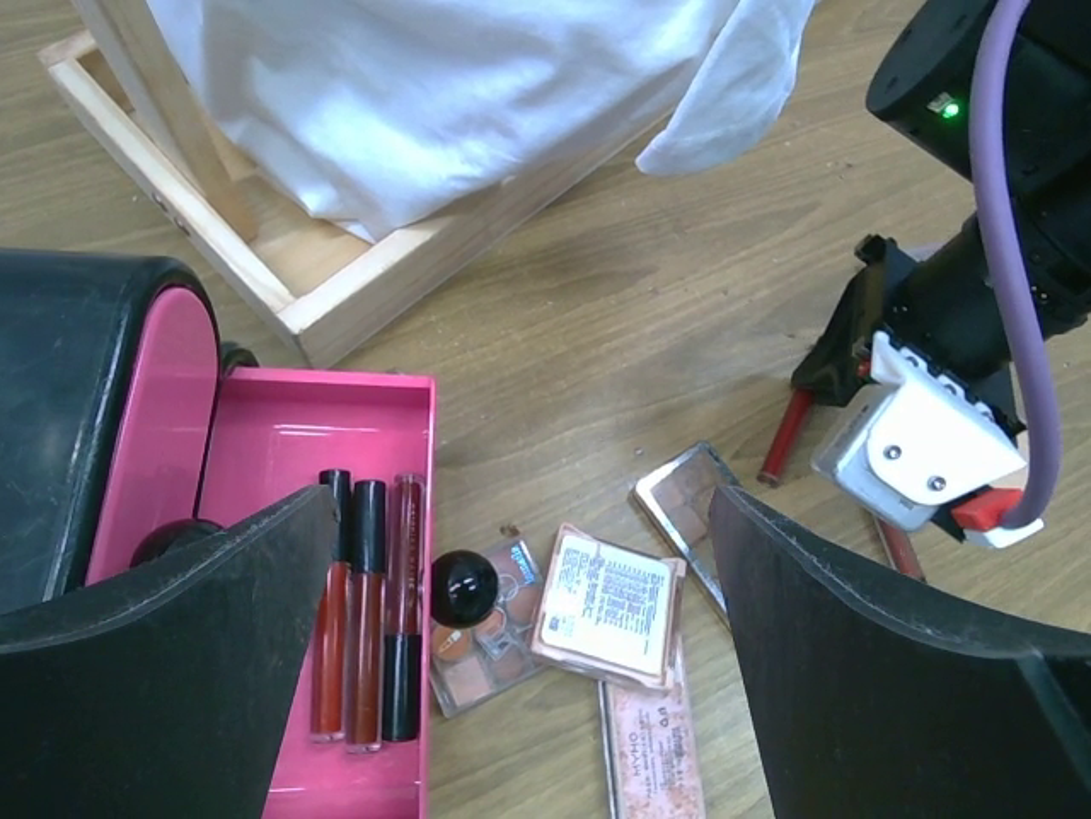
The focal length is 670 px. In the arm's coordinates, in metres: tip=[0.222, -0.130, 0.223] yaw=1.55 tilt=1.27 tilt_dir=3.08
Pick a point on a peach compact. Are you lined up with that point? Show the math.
Peach compact: at (479, 661)
Spot straight below the gripper: (501, 585)
Gap right in the image ≈ -0.007 m
Gap up in the image ≈ -0.024 m
Image right, in the arm's axes = (cos(yaw), sin(yaw)) = (cos(1.55), sin(1.55)) = (0.021, 1.000)
Image up, in the arm's axes = (-sin(yaw), cos(yaw)) = (-1.000, 0.021)
Move = gap right × image right + gap up × image up = -0.007 × (0.021, 1.000) + (-0.024) × (-1.000, 0.021) = (0.024, -0.008) m
Goal = tip + move = (0.222, -0.130) + (0.024, -0.008) = (0.246, -0.138) m
Distance to move = √(0.024² + (-0.008)²) = 0.025 m
Lined up (within 0.02 m)? 0.025 ≥ 0.02, so no
